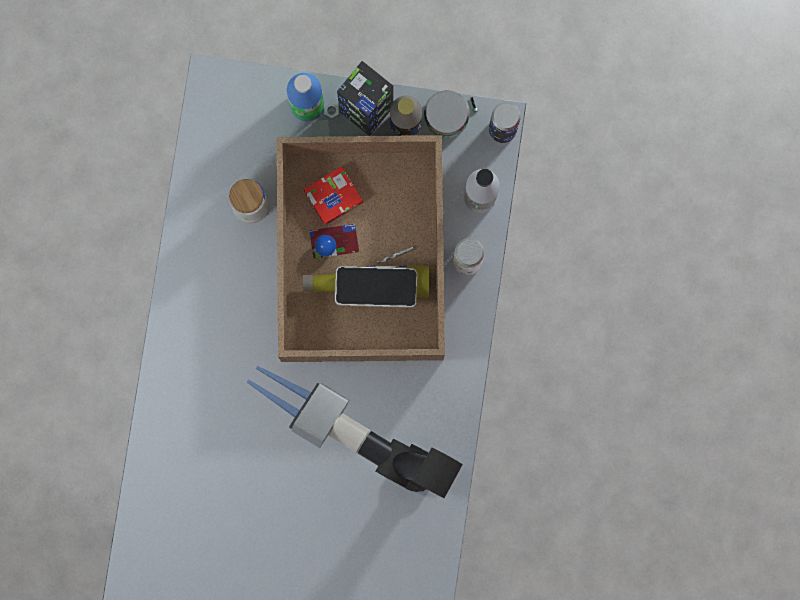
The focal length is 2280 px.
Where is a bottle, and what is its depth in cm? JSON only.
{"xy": [405, 116], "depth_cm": 412.2}
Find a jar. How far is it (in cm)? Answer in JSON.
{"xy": [248, 201], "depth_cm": 411.4}
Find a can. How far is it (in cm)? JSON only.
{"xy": [468, 256], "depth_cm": 410.5}
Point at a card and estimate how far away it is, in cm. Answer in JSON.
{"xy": [341, 239], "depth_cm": 423.9}
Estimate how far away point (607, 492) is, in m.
5.087
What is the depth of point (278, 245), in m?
4.121
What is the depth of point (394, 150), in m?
4.233
